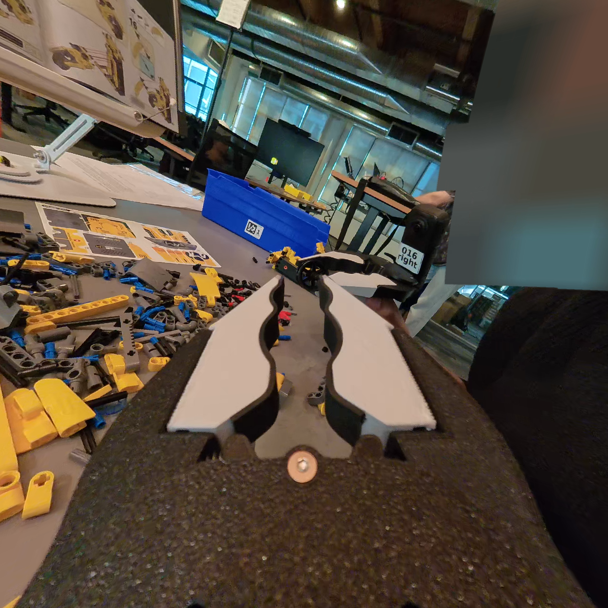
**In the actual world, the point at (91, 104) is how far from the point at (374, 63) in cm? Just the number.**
517.2

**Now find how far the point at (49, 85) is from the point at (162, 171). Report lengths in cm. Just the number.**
231.8

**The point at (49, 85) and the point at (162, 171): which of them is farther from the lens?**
point at (162, 171)

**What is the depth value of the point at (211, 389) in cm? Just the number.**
7.2

